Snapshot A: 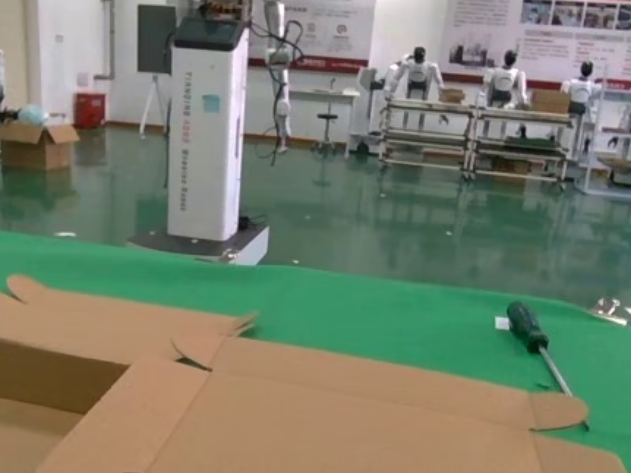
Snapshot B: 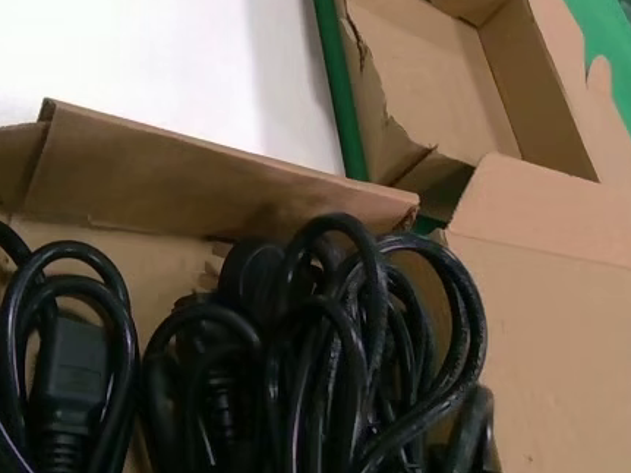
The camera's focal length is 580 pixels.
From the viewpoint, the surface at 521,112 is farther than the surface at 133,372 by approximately 0.29 metres.
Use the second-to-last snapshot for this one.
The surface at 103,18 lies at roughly 7.26 metres from the camera.
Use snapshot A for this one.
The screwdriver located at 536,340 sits 0.63 metres from the camera.
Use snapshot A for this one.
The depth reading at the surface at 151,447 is 0.34 metres.
